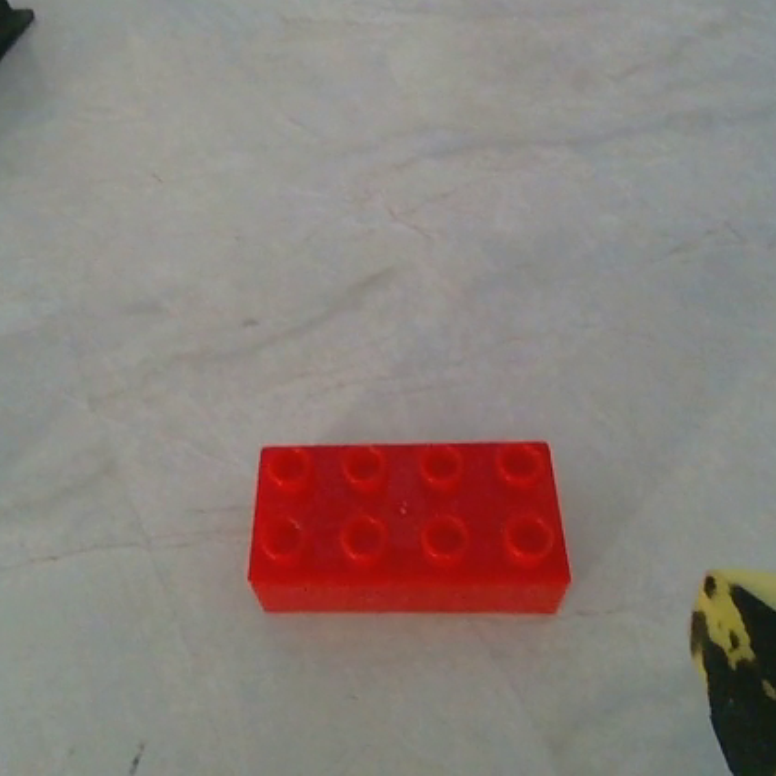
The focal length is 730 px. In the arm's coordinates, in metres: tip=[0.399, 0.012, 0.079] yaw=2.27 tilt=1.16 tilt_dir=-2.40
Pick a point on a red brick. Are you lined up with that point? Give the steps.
Red brick: pixel (409, 527)
Spot straight below the gripper: (362, 726)
Offset right in the image ≈ 0.012 m
Offset up in the image ≈ 0.032 m
Image right, in the arm's axes = (cos(yaw), sin(yaw)) = (cos(2.27), sin(2.27)) = (-0.644, 0.765)
Image up, in the arm's axes = (-sin(yaw), cos(yaw)) = (-0.765, -0.644)
Move = offset right × image right + offset up × image up = 0.012 × (-0.644, 0.765) + 0.032 × (-0.765, -0.644) = (-0.032, -0.011) m
Goal = tip + move = (0.399, 0.012) + (-0.032, -0.011) = (0.367, 0.001) m
Length of the move = √((-0.032)² + (-0.011)²) = 0.034 m
Lined up (within 0.02 m)? 0.034 ≥ 0.02, so no
